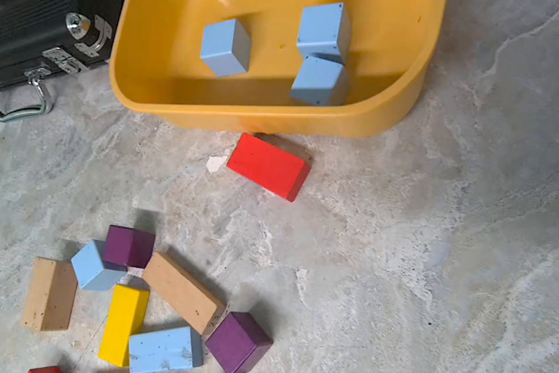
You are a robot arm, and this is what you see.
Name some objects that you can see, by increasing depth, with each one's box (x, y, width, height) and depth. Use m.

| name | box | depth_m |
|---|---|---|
| light blue block | [290, 56, 59, 51] | 0.273 |
| light blue block | [297, 2, 54, 62] | 0.279 |
| red wooden block | [227, 133, 83, 69] | 0.288 |
| light blue block | [200, 19, 51, 58] | 0.318 |
| purple wooden cube | [102, 225, 54, 43] | 0.323 |
| yellow wooden block | [98, 285, 51, 83] | 0.326 |
| light blue block | [71, 240, 56, 51] | 0.330 |
| natural wood block | [23, 258, 55, 73] | 0.349 |

